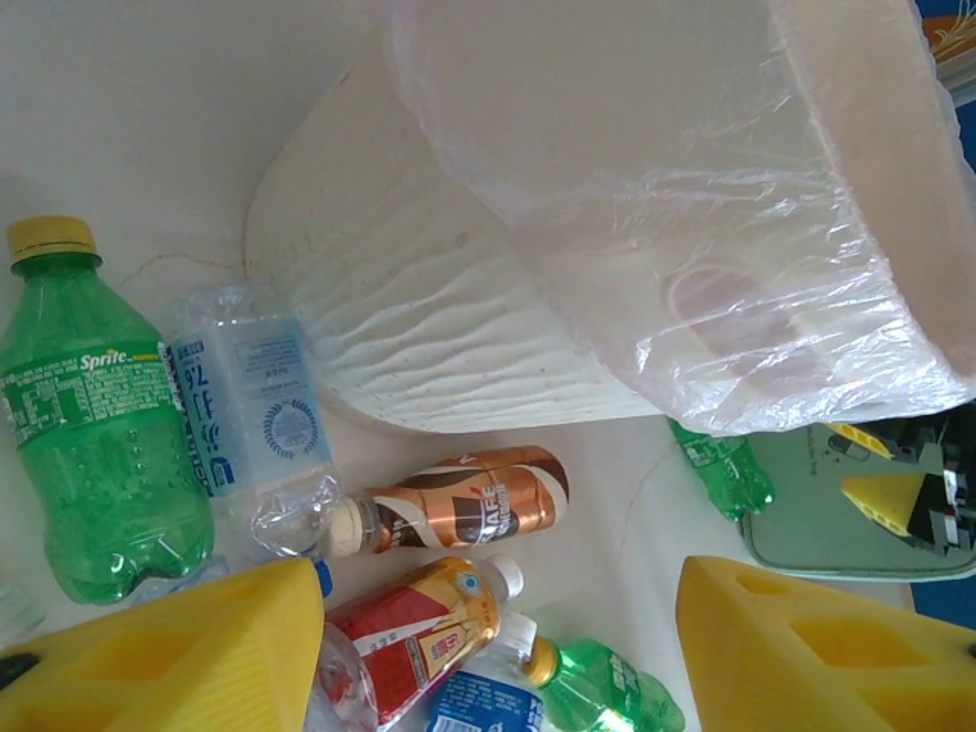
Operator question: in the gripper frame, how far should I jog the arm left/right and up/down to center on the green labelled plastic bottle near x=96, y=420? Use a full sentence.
The sideways and vertical offset from the gripper's axis to the green labelled plastic bottle near x=96, y=420 is 15.4 cm left and 4.7 cm down.
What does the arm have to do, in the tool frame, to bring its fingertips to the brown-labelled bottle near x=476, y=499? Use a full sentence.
In the end effector's own frame, reaching the brown-labelled bottle near x=476, y=499 takes a move of 1.1 cm left, 15.6 cm down and 21.9 cm forward.
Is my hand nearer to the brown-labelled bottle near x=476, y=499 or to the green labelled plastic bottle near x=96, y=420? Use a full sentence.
Between the brown-labelled bottle near x=476, y=499 and the green labelled plastic bottle near x=96, y=420, the closer to the fingers is the green labelled plastic bottle.
